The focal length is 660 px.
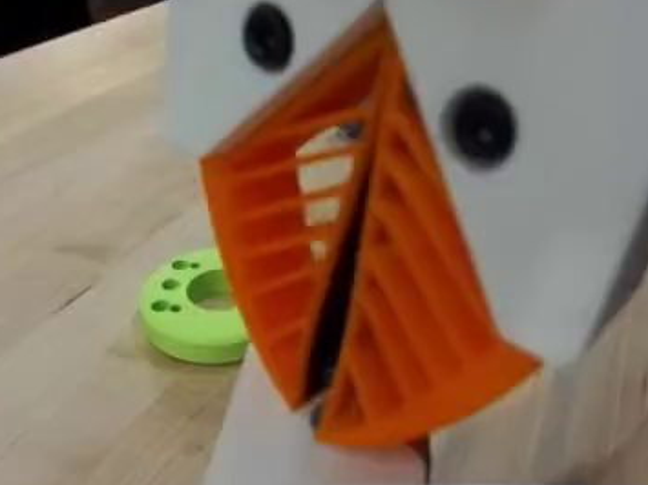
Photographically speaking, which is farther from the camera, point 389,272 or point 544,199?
point 389,272

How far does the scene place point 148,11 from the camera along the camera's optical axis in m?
0.884

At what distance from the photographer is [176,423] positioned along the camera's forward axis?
0.347 meters

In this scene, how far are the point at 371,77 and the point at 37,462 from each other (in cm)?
28.1

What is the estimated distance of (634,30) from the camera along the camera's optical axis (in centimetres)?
8.1

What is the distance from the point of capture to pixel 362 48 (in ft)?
0.388

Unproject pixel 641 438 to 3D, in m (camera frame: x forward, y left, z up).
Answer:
(0.339, -0.172, -0.107)

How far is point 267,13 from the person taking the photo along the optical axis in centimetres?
12.5

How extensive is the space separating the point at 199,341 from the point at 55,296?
0.112 m

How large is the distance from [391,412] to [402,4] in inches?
3.19

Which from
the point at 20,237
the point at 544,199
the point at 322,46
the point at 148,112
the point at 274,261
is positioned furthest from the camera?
the point at 148,112

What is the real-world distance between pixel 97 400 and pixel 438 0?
1.033ft

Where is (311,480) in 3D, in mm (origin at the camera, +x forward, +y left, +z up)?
(144, 3, -51)

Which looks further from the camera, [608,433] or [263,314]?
[608,433]

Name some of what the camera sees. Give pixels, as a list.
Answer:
- white block [291,464]

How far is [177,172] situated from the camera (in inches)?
21.90

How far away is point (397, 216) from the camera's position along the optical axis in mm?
124

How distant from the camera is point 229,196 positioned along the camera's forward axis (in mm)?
152
